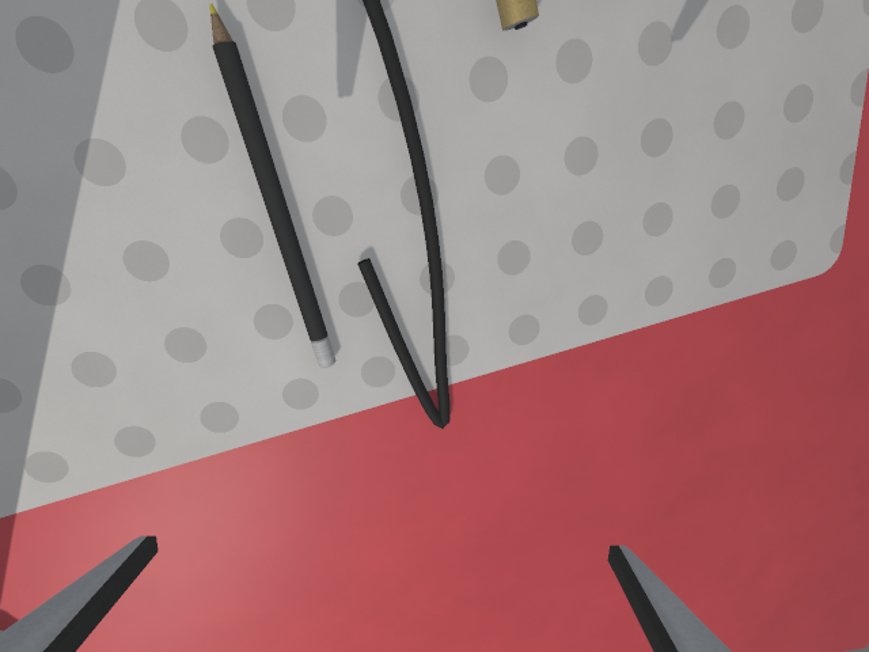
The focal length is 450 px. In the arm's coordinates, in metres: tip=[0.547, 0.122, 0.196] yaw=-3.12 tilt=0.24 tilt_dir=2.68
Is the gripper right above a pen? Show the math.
Pen: at (270, 186)
Spot straight below the gripper: (357, 350)
Offset right in the image: about -0.030 m
Offset up in the image: about 0.074 m
Image right, in the arm's axes = (cos(yaw), sin(yaw)) = (cos(-3.12), sin(-3.12)) = (-1.000, -0.022)
Image up, in the arm's axes = (-sin(yaw), cos(yaw)) = (0.022, -1.000)
Move = offset right * image right + offset up * image up = -0.030 * (-1.000, -0.022) + 0.074 * (0.022, -1.000) = (0.032, -0.073) m
Target = tip + move = (0.547, 0.122) + (0.032, -0.073) = (0.579, 0.049) m
Length of the move = sqrt(0.032^2 + (-0.073)^2) = 0.080 m
Lined up (within 0.02 m)? 0.080 >= 0.02, so no
